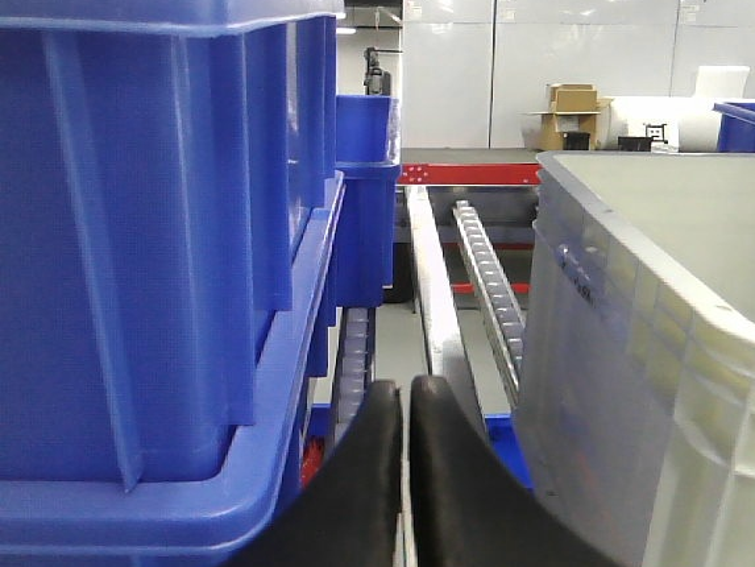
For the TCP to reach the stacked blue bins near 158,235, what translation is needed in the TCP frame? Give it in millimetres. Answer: Left: 71 mm / up: 8 mm / forward: 81 mm.
